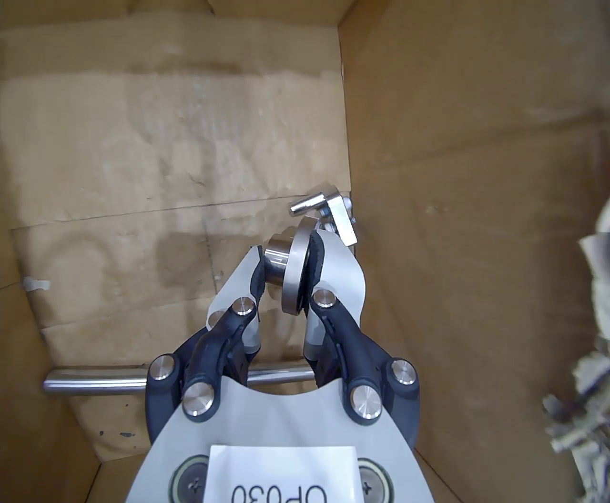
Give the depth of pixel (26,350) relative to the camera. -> Roughly 0.377 metres.
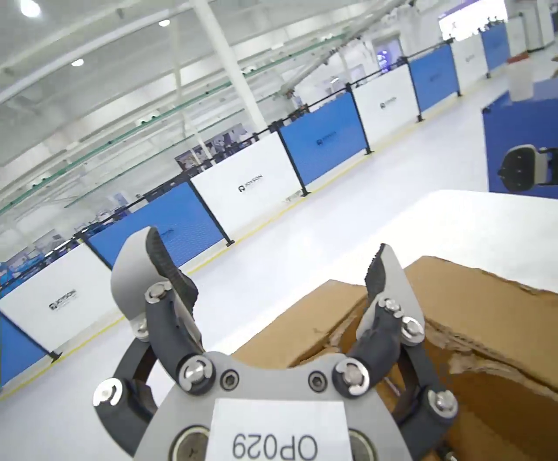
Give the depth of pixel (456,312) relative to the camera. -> Roughly 0.225 metres.
